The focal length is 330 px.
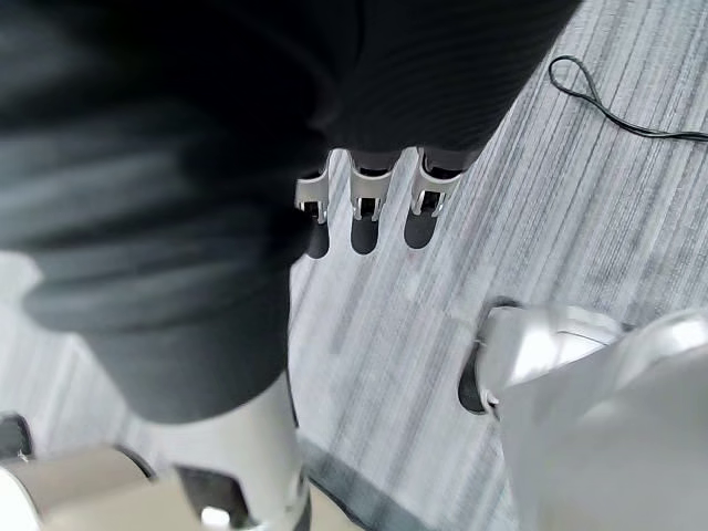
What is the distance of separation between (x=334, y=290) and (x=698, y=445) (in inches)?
22.61

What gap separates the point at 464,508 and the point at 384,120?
0.646 meters

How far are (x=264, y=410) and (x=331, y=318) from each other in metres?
0.619

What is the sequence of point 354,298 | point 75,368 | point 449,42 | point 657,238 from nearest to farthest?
point 449,42 → point 657,238 → point 354,298 → point 75,368

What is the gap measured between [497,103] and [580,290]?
0.539 metres

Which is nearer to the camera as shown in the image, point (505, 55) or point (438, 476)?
point (505, 55)

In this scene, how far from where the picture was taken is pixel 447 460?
0.562m

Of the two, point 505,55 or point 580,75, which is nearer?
point 505,55

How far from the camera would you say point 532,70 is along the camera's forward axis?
0.242 ft

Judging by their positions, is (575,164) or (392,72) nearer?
(392,72)

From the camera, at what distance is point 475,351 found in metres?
0.561

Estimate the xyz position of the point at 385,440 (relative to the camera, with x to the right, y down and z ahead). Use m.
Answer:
(0.070, 0.294, 0.610)

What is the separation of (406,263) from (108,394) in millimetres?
1014

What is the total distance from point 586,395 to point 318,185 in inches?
9.25

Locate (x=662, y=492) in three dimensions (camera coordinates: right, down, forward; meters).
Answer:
(0.145, 0.098, 0.150)

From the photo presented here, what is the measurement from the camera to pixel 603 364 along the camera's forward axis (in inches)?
9.31

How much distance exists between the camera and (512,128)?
0.576 metres

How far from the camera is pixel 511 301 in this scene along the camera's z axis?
0.546m

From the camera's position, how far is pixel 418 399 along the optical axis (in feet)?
1.941

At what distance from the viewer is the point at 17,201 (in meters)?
0.041

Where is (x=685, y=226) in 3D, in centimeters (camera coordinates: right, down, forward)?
(47.7, -7.5, 46.7)

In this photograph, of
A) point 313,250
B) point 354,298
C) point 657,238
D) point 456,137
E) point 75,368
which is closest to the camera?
point 456,137

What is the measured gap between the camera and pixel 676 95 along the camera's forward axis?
0.484 meters
